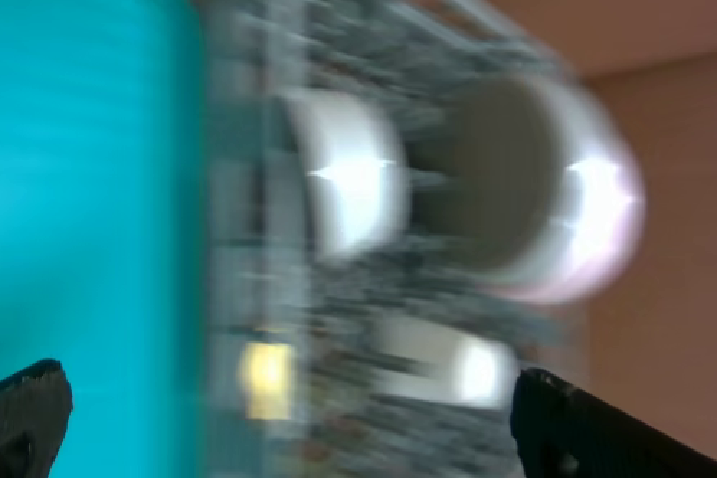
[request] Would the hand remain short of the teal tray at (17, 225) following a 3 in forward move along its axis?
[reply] yes
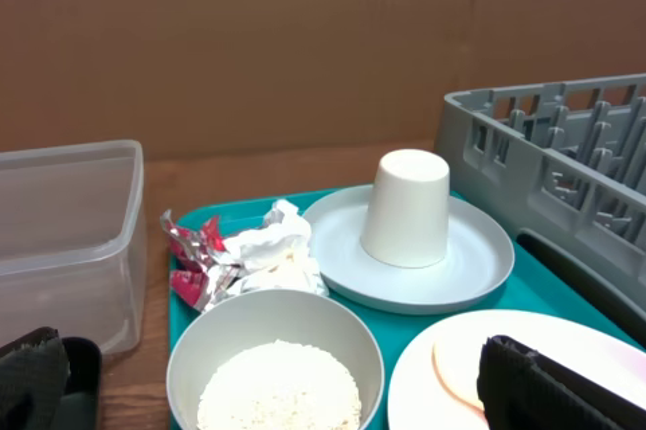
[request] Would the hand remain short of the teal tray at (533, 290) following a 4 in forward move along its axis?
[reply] yes
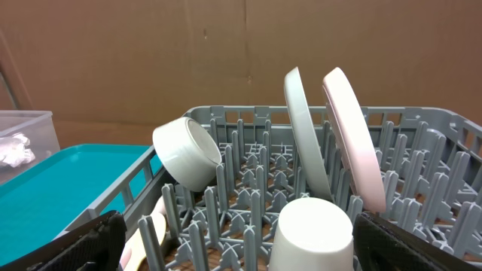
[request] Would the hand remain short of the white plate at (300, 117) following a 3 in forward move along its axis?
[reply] yes
